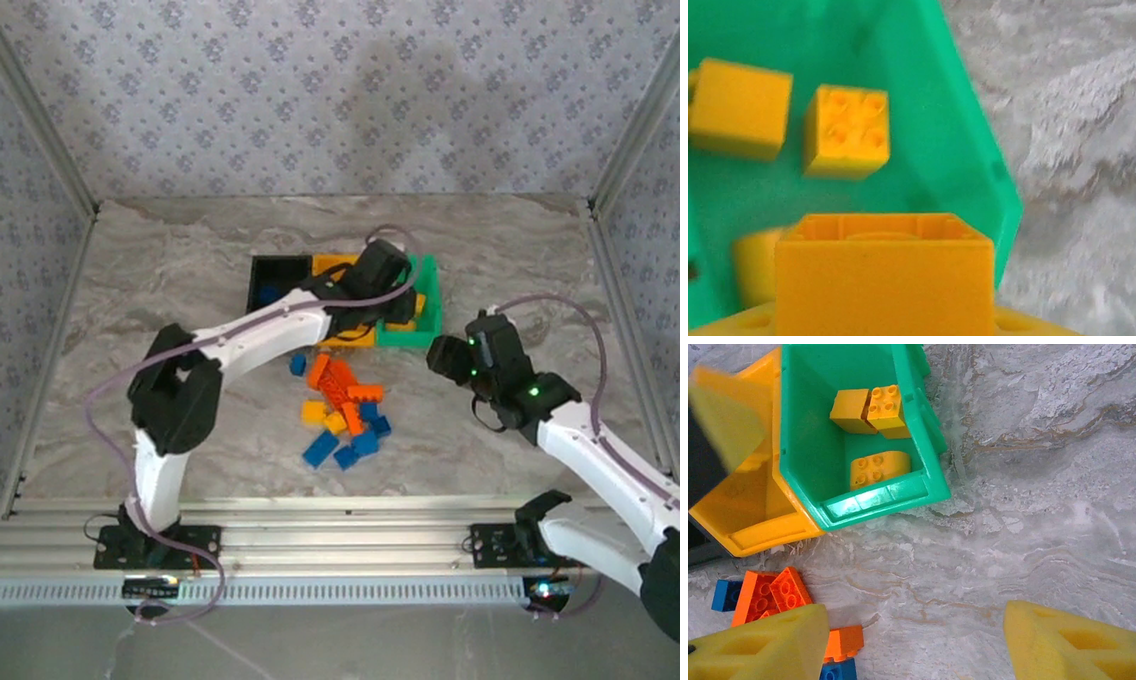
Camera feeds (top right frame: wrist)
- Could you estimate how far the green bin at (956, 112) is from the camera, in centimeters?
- 18.1 cm
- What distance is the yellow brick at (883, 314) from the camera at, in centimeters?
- 5.9 cm
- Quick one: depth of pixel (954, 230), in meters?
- 0.075 m
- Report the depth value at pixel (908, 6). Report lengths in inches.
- 7.5 in
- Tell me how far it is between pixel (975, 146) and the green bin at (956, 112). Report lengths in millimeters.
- 15 mm
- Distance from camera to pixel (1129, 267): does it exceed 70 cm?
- no
